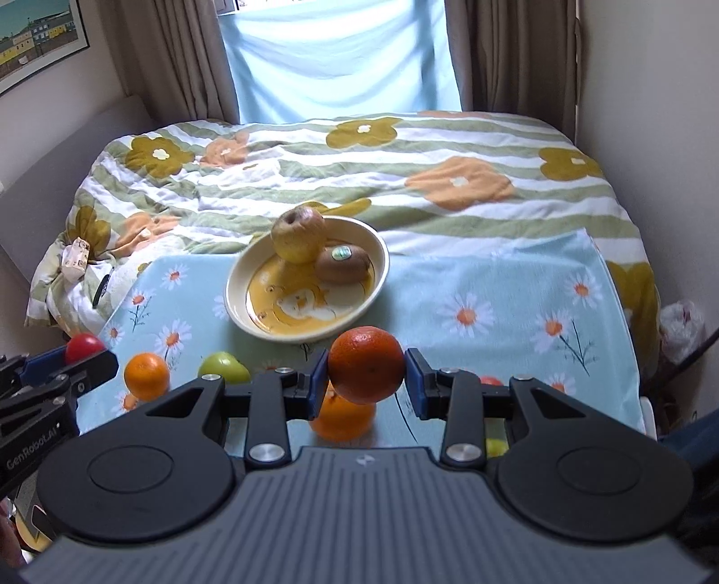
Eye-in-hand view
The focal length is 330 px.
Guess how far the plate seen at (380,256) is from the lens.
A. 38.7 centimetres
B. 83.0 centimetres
A. 38.7 centimetres
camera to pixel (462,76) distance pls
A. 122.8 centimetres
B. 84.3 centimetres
A. 122.8 centimetres
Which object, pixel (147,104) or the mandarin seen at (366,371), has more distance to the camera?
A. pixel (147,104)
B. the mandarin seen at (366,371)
A. pixel (147,104)
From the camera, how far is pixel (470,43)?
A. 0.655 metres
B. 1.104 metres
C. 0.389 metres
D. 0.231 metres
B. 1.104 metres
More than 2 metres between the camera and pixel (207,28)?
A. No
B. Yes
A. No
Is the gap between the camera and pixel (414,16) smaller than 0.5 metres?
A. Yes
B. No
B. No
